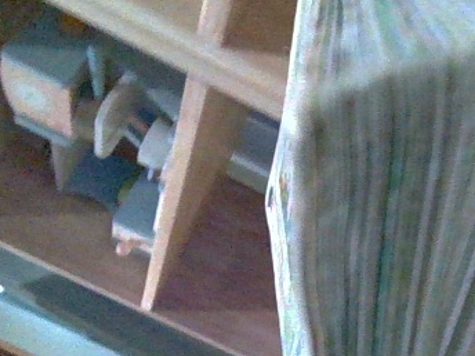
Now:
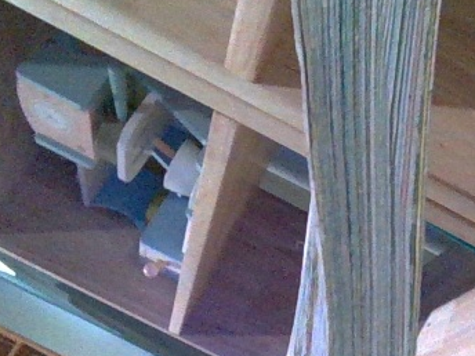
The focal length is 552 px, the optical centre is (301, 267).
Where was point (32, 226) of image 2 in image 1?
[7, 210]
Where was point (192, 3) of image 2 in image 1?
out of view
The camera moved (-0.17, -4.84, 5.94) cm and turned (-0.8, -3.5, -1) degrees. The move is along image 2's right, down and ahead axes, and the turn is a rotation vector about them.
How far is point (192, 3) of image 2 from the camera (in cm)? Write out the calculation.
Same point in image 1: out of view, so can't triangulate
Depth by eye ≈ 29.2 cm
